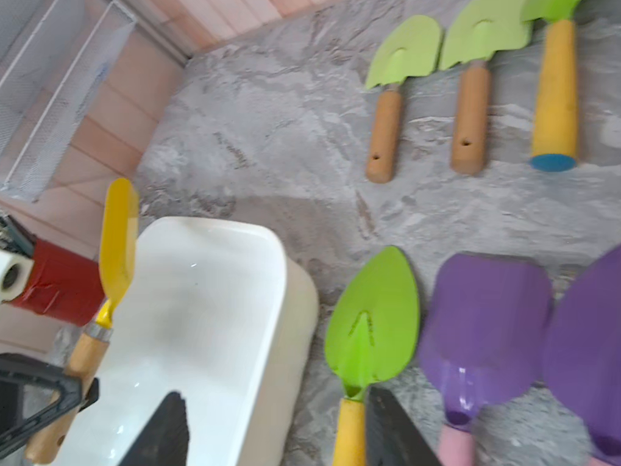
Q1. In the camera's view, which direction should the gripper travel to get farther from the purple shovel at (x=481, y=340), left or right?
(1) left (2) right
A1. 1

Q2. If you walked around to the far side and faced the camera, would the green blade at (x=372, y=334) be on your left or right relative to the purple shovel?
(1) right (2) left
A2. 1

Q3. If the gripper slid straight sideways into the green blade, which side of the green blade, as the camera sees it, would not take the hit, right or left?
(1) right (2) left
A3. 1

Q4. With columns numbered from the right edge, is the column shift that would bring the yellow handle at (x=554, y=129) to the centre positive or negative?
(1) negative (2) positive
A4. 2

